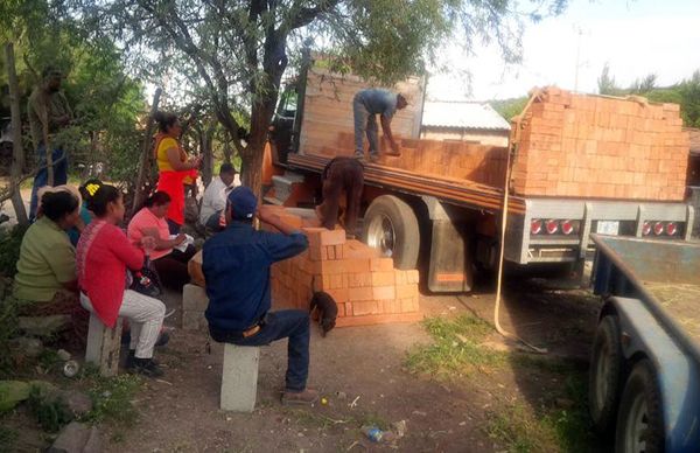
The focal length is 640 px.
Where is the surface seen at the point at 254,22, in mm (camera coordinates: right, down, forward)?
(-777, -1663, 5246)

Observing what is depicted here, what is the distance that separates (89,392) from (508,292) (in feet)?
16.1

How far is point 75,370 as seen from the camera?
418cm

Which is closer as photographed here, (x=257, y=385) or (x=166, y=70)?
(x=257, y=385)

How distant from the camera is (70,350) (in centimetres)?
464

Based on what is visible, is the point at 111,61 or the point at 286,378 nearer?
the point at 286,378

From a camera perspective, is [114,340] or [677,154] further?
[677,154]

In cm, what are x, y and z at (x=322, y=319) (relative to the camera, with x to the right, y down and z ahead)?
(-24, 80, 552)

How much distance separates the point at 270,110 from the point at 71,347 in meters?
3.03

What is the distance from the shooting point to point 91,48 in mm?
5703

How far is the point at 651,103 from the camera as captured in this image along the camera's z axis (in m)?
6.00

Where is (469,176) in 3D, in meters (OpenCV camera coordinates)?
(1.26, -0.52, 6.79)

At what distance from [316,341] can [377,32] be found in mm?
2837

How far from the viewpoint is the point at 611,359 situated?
3764mm

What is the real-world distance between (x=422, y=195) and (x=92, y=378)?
3729 mm

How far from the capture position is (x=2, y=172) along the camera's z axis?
10914 mm

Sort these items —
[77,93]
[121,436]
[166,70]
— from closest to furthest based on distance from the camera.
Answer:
[121,436]
[166,70]
[77,93]

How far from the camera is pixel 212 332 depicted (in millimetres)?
3887

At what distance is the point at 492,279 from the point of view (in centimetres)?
758

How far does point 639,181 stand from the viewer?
19.5 feet

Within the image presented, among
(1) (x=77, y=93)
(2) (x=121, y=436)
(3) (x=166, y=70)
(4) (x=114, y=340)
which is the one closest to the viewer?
(2) (x=121, y=436)

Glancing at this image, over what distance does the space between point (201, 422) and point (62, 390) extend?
2.70 ft

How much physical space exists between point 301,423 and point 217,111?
128 inches
